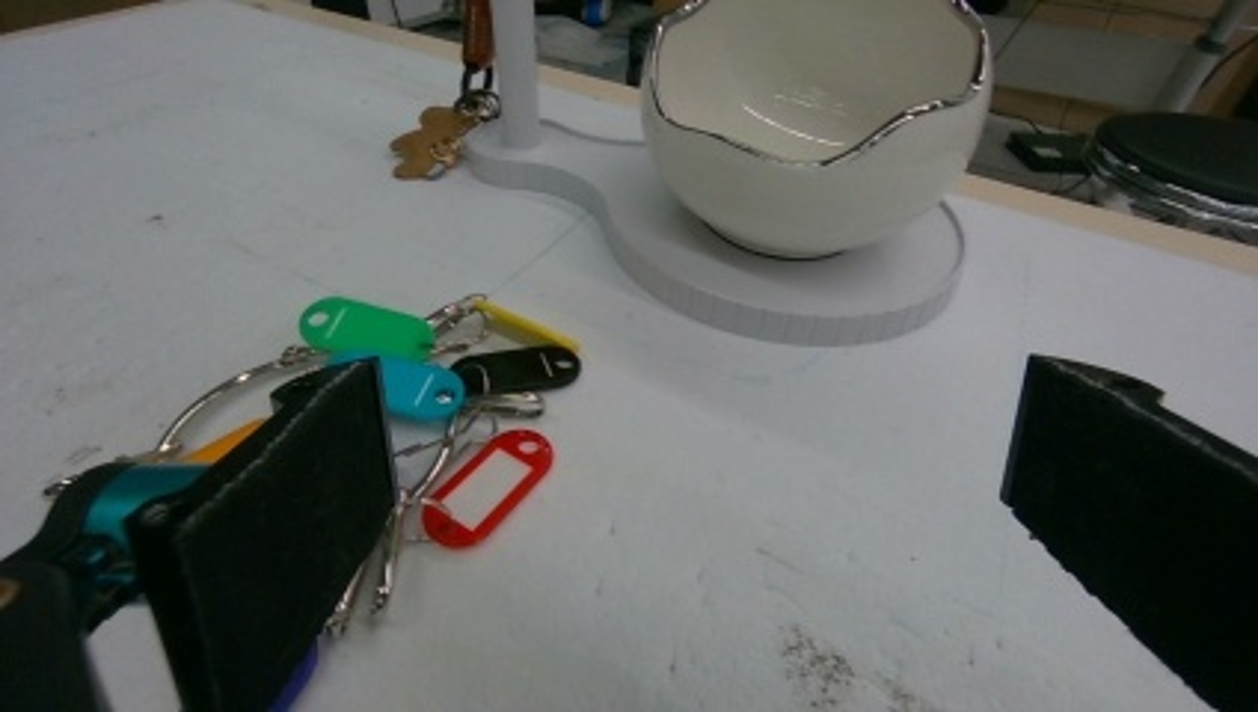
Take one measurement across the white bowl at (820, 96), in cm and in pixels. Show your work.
Real span ≈ 12.2 cm
Opposite edges: (645, 129), (980, 129)
Span in pixels = 980 - 645 = 335 px
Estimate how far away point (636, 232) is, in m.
0.282
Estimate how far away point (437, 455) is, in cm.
19.6
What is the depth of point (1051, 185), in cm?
177.5
